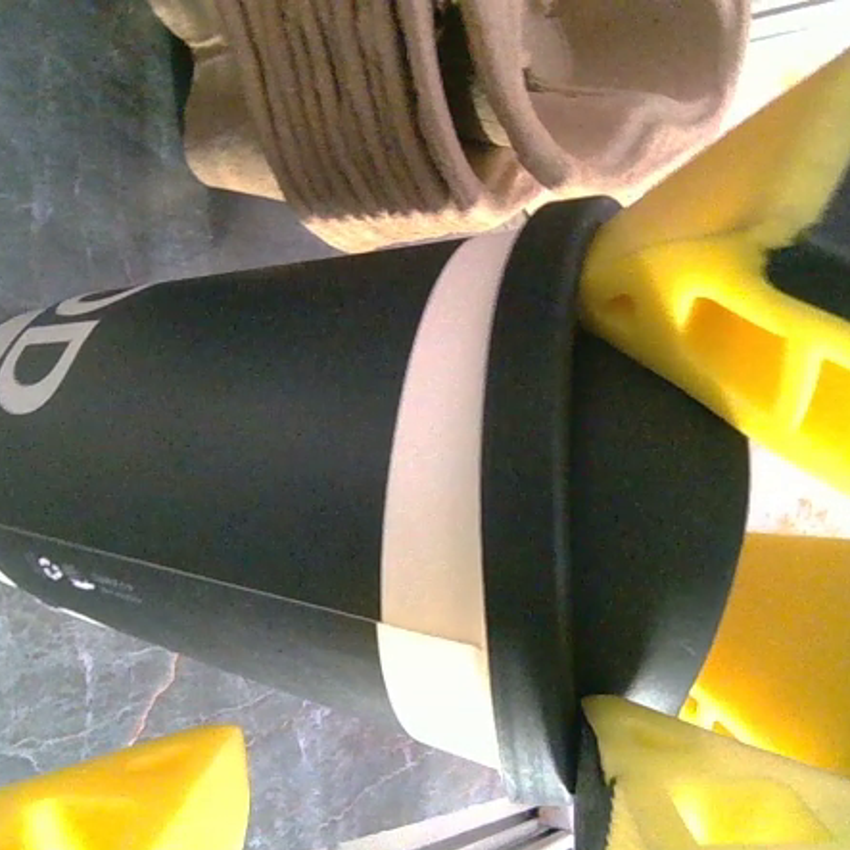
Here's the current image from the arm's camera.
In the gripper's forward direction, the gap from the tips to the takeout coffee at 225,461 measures 0.8 inches.
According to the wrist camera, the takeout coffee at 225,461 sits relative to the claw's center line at 1.2 inches up.
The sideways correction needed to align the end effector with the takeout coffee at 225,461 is 0.9 inches left.
